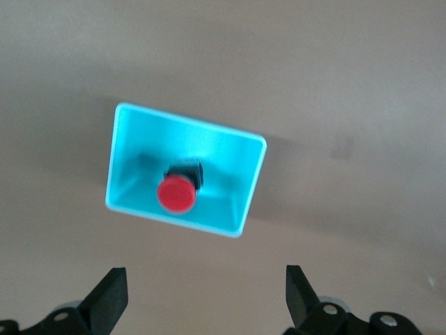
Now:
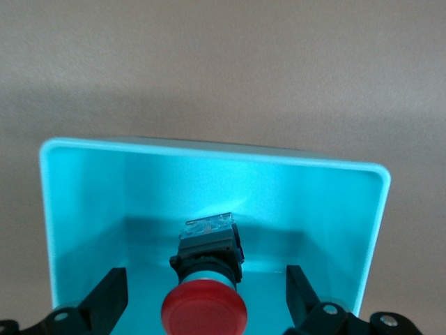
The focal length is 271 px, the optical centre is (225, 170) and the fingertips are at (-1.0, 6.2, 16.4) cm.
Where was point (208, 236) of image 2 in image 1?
[185, 165]
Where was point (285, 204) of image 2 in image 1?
[230, 159]
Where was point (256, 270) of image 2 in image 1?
[210, 196]
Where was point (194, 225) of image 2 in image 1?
[178, 161]
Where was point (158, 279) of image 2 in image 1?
[154, 189]
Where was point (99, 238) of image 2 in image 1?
[127, 161]
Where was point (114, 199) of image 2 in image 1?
[137, 140]
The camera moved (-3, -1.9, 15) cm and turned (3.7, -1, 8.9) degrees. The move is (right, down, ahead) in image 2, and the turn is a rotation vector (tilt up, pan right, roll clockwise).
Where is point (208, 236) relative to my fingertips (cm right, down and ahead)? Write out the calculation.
Same point in image 1: (185, 165)
Lens distortion: small
Without the rotation = (185, 165) rotated by (-3.7, 1, -8.9) degrees = (191, 188)
Disparity in y = 188 - 236 = -48 px
Pixels from centre = 188 - 170 = 18 px
Depth = (focal length * move down - pixels from centre * move ahead) / disparity = (271 * (-1.9) - 18 * 15) / (-48) = (-514.9 - 270) / (-48) = -784.9 / (-48) = 16.4 cm
Right of the camera = (x - centre x) * depth / focal length = (208 - 225) * 16.4 / 271 = -1.0 cm
Down from the camera = (y - centre y) * depth / focal length = (236 - 170) * 16.4 / 271 = 4.0 cm
Offset = (right, down, depth) - fingertips = (-1.0, 4.0, 16.4) - (-1.0, 6.2, 16.4) = (0.0, -2.2, 0.0) cm
If I closed now, would that point be between the fingertips? no
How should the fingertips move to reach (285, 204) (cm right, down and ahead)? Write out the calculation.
Same point in image 1: (230, 159)
Lens distortion: small
Without the rotation = (230, 159) rotated by (-3.7, 1, -8.9) degrees = (234, 175)
Disparity in x = 234 - 285 = -51 px
Pixels from centre = 234 - 225 = 9 px
Depth = (focal length * move right - pixels from centre * move ahead) / disparity = (271 * (-3) - 9 * 15) / (-51) = (-813 - 135) / (-51) = -948 / (-51) = 18.6 cm
Right of the camera = (x - centre x) * depth / focal length = (285 - 225) * 18.6 / 271 = 4.1 cm
Down from the camera = (y - centre y) * depth / focal length = (204 - 170) * 18.6 / 271 = 2.3 cm
Offset = (right, down, depth) - fingertips = (4.1, 2.3, 18.6) - (-1.0, 6.2, 16.4) = (5.1, -3.9, 2.2) cm
If I closed now, would that point be between the fingertips? no
